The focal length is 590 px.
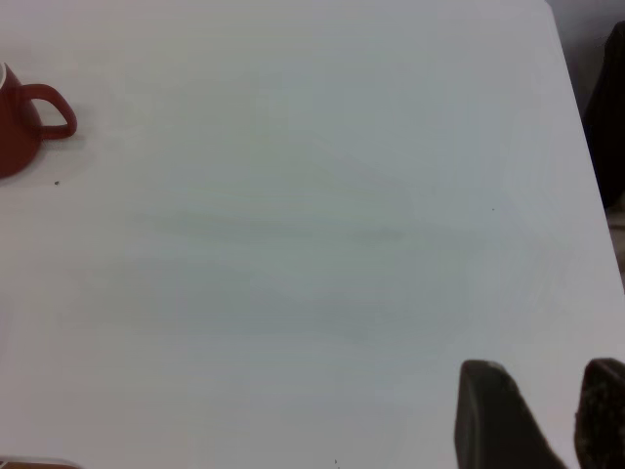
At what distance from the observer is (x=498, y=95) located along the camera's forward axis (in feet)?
2.046

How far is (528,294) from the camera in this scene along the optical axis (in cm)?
51.0

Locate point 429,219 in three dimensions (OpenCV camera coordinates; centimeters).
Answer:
(11.1, -1.8, 54.3)

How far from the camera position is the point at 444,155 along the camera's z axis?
0.581 meters

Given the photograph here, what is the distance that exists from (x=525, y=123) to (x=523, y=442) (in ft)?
1.863

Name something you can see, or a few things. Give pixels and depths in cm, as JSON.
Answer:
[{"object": "red cup", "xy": [20, 122], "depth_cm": 50.1}]

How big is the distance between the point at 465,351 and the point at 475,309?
39 millimetres

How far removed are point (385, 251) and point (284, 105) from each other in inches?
7.50

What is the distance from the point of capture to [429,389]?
46.5cm

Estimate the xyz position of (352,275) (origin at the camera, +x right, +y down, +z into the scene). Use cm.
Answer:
(3.9, 3.1, 51.1)

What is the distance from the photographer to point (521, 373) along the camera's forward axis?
0.475 m

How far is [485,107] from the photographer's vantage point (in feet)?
2.015

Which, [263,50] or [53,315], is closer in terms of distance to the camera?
[53,315]

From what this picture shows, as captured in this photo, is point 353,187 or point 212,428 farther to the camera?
point 353,187

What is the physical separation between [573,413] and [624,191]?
425 millimetres

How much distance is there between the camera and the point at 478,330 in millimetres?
491

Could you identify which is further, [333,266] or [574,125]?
[574,125]

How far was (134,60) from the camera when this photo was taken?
2.041 ft
